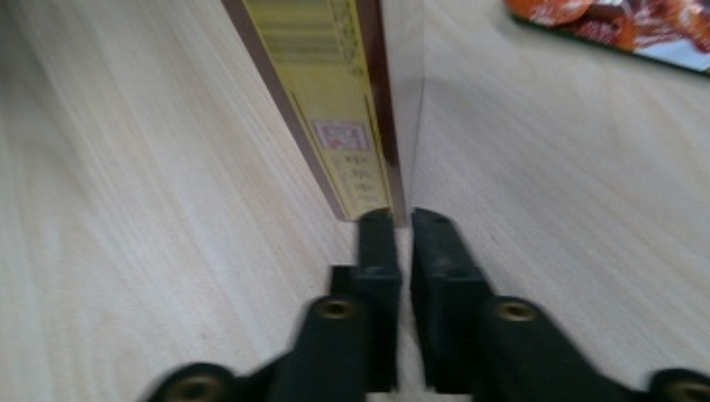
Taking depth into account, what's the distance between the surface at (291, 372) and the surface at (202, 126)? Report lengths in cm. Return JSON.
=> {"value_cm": 12}
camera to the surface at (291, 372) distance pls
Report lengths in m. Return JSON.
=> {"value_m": 0.05}
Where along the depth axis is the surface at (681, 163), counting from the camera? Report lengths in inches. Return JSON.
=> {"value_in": 5}
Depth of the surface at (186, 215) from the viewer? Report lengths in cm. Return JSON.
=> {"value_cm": 14}
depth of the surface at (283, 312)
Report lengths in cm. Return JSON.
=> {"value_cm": 12}
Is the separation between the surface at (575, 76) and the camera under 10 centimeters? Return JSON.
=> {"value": false}
